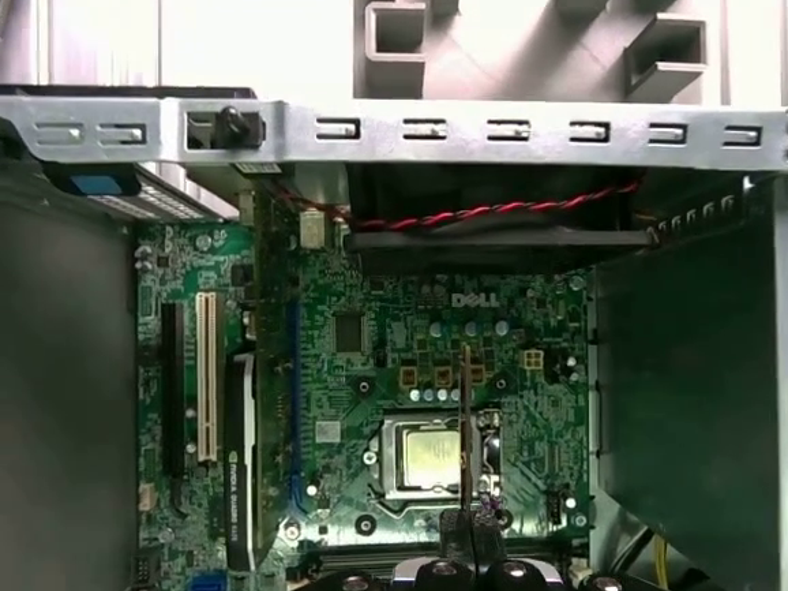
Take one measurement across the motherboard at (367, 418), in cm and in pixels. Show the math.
Physical size: about 24.2 cm
Edges: (138, 418), (586, 418)
Size in the image = 586 - 138 = 448 px
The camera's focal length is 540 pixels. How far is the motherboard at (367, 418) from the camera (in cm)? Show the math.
Depth = focal length * physical size / size in the image = 540 * 24.2 / 448 = 29.2 cm
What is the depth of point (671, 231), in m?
0.224
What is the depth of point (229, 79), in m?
0.303
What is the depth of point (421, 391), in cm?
29.5
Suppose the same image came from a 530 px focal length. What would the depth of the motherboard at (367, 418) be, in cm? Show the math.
Depth = focal length * physical size / size in the image = 530 * 24.2 / 448 = 28.6 cm
